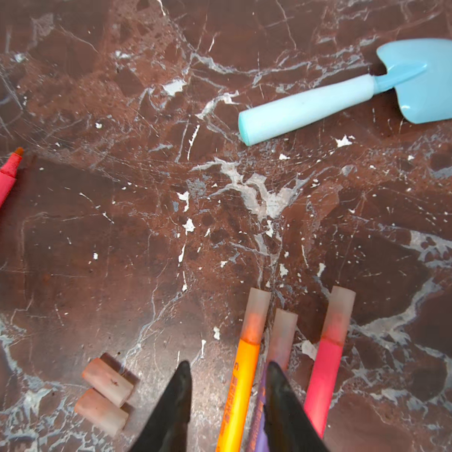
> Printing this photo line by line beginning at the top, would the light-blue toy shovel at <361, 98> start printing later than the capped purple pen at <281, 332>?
no
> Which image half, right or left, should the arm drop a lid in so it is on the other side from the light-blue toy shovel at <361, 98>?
left
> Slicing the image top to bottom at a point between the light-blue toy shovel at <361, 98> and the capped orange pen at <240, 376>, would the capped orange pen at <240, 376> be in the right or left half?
left
